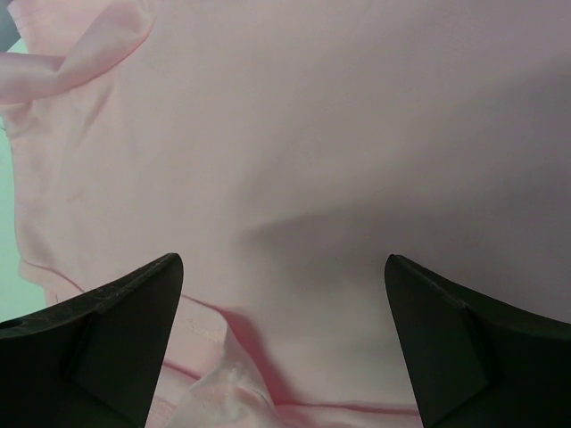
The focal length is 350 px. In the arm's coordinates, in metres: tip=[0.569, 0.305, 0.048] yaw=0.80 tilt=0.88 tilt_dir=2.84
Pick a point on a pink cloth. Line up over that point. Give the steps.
Pink cloth: at (280, 143)
Where the gripper would land: (301, 246)
Offset right in the picture ≈ -0.011 m
Offset up in the picture ≈ 0.050 m
Picture right, in the arm's axes = (cos(yaw), sin(yaw)) = (cos(0.80), sin(0.80)) = (0.697, 0.717)
Picture up, in the arm's axes = (-sin(yaw), cos(yaw)) = (-0.717, 0.697)
Move = offset right * picture right + offset up * picture up = -0.011 * (0.697, 0.717) + 0.050 * (-0.717, 0.697) = (-0.044, 0.027) m
Target = tip + move = (0.569, 0.305) + (-0.044, 0.027) = (0.525, 0.332) m
Distance to move = sqrt((-0.044)^2 + 0.027^2) = 0.052 m
Lined up already (within 0.02 m)? 0.052 >= 0.02, so no
